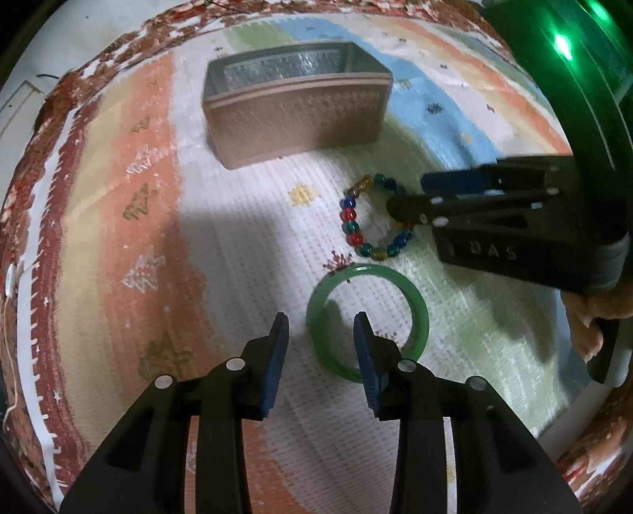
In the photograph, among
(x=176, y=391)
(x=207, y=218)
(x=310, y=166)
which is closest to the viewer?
(x=176, y=391)

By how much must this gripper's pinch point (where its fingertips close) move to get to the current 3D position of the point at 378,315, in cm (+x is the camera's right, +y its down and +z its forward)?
(3.6, -0.1, 1.7)

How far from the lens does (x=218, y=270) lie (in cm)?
15.0

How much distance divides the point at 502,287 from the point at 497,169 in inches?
3.60

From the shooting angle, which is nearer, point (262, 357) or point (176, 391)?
point (176, 391)

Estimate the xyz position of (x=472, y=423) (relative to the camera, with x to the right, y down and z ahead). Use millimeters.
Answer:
(42, 45, 46)

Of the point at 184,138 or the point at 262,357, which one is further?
the point at 184,138

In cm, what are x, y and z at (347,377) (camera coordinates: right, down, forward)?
(1.5, 6.7, 12.8)

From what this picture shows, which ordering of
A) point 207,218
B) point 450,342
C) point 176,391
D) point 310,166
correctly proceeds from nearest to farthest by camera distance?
point 176,391 < point 450,342 < point 207,218 < point 310,166

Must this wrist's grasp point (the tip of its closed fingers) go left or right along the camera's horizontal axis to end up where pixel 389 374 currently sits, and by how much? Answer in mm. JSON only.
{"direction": "right", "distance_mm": 24}

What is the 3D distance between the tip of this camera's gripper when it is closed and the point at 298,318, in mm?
18

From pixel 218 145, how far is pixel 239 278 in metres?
0.104

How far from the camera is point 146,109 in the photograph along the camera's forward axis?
0.726 ft

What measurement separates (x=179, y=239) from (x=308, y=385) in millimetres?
134

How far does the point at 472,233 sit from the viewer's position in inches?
2.99

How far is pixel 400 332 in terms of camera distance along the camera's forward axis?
0.472 feet

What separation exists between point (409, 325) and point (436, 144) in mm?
177

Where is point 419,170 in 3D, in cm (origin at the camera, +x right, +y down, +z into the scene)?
(8.6, -8.0, 19.0)

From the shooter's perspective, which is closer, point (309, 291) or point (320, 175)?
point (309, 291)

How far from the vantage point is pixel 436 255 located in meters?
0.164

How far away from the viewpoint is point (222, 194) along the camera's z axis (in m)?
0.173

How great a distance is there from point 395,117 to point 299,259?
0.187 m

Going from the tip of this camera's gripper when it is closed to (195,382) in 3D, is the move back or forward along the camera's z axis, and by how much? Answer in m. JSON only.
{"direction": "back", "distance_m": 0.060}

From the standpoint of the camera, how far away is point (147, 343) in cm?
12.5

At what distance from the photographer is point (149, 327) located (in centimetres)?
13.0

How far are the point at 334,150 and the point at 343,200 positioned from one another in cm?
5.4

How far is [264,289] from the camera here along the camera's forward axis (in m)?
0.148
